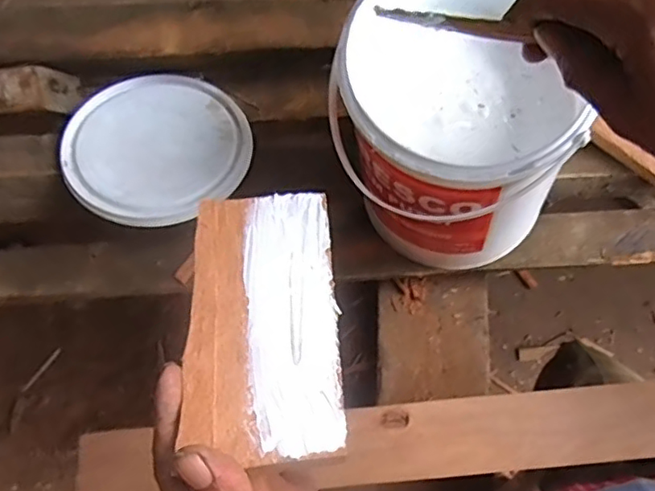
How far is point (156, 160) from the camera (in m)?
0.571
